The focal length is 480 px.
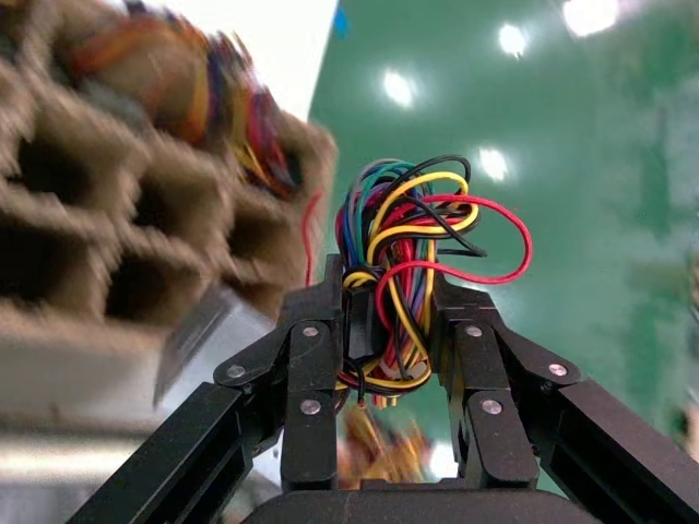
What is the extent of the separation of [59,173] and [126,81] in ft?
0.37

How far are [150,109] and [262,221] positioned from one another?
0.16m

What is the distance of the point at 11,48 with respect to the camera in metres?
0.39

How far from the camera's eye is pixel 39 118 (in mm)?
393

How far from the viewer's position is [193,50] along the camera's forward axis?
0.43 meters

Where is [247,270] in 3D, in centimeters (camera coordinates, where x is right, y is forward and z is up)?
(-10.3, 48.4, -0.8)

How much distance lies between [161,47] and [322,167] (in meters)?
0.19

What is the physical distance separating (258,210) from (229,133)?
8.1 cm

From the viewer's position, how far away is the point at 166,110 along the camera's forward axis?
1.583ft

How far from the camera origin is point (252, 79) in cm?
45.6

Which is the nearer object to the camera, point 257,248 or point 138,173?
point 138,173

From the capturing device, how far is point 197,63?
0.43 meters

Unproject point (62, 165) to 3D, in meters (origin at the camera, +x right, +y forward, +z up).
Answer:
(-0.280, 0.465, 0.095)

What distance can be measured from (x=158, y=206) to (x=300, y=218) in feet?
0.52

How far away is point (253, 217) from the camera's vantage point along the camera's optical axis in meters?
0.52

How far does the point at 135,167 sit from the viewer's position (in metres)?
0.42

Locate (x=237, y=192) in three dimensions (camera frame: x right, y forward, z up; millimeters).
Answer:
(-111, 473, 69)

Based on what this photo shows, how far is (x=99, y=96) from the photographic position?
47.3cm
